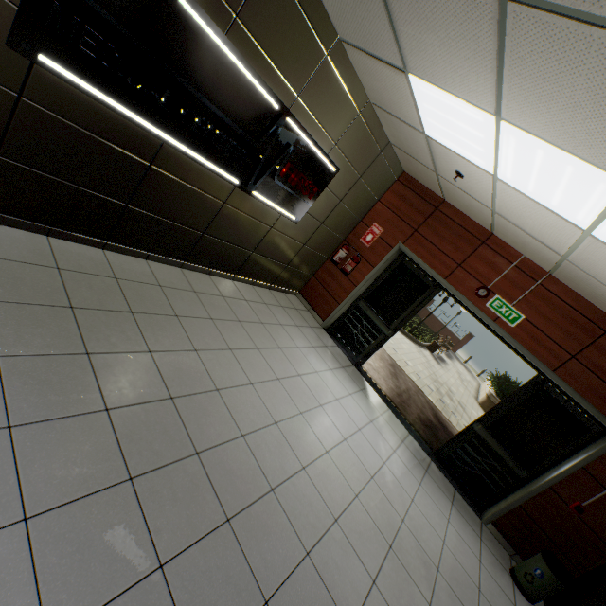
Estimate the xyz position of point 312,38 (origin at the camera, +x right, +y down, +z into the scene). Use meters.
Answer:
(0.10, -2.71, 3.10)

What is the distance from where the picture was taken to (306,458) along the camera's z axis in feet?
9.96

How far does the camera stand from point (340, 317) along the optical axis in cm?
641

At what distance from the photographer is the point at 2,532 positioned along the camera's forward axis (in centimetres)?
136

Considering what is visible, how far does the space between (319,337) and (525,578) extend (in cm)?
426

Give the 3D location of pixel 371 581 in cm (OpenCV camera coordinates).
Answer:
(56, 227, 247)

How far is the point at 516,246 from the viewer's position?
180 inches

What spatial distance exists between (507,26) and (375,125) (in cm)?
305

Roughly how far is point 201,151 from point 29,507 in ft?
10.2

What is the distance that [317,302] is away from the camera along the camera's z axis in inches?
255

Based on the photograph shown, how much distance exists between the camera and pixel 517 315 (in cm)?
463

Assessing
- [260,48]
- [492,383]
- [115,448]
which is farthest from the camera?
[492,383]

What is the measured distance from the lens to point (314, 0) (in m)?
2.87

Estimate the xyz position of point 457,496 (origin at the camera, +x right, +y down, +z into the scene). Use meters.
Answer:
(2.39, 2.98, 4.67)

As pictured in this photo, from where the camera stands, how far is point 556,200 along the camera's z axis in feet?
8.94

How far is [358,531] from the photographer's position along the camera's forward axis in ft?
9.11

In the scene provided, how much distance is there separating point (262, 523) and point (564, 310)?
15.8ft

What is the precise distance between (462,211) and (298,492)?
4.90m

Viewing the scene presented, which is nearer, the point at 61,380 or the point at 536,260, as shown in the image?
the point at 61,380

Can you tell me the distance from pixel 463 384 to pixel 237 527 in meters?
17.9

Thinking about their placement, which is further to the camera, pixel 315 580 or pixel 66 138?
pixel 66 138

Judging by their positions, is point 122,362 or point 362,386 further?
point 362,386

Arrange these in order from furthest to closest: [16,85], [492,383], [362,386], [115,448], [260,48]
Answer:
1. [492,383]
2. [362,386]
3. [260,48]
4. [16,85]
5. [115,448]
